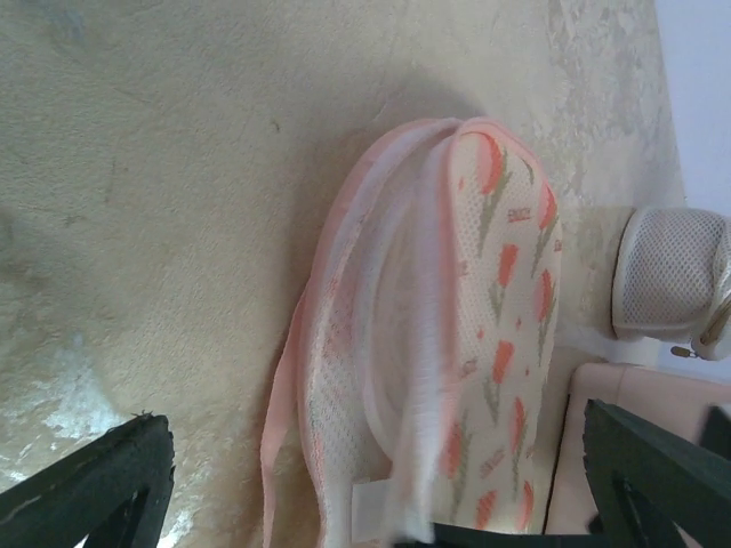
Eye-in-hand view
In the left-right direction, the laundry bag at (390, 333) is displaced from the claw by 0.6 cm to the right.
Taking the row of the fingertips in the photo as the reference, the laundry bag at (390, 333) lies above it.
